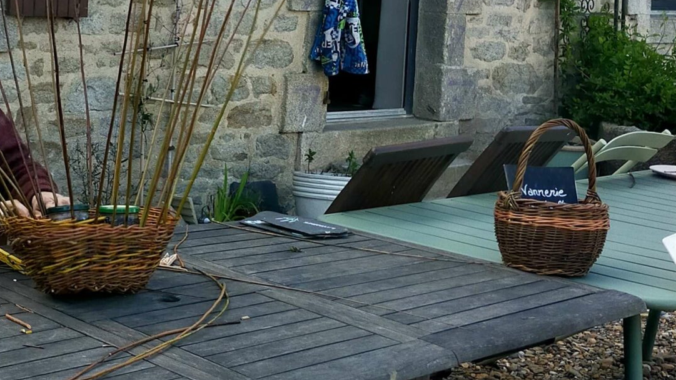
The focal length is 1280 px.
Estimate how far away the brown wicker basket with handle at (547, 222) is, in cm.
300.8
